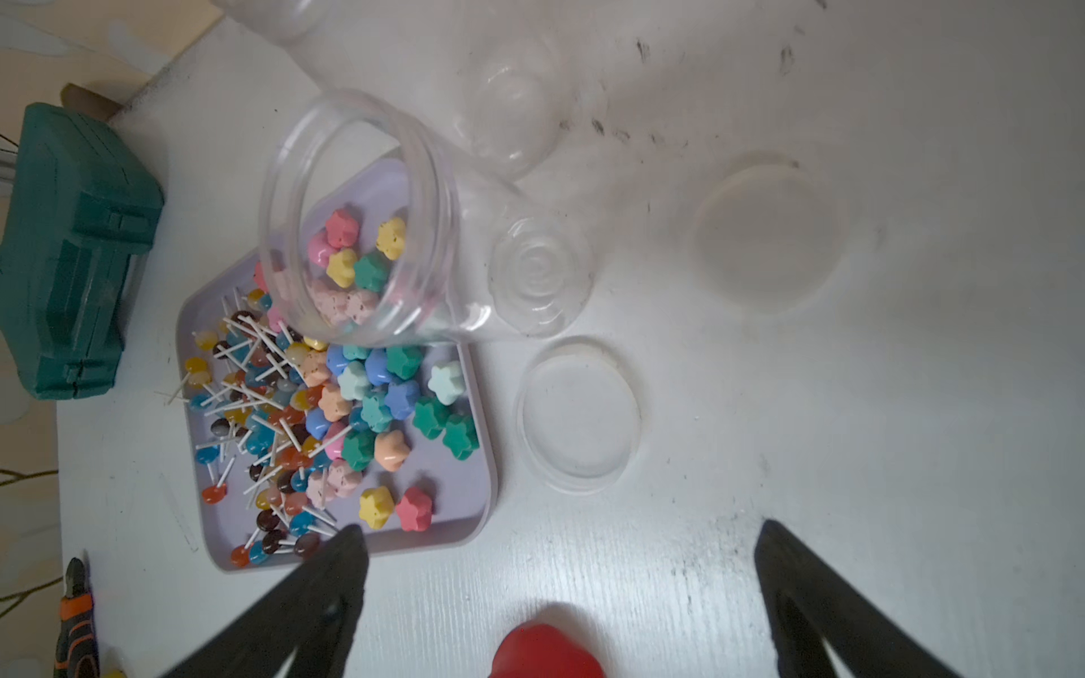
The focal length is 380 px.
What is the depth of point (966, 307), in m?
0.138
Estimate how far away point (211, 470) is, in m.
0.333
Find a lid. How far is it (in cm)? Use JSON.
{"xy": [578, 411], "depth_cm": 19.8}
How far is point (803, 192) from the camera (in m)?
0.159
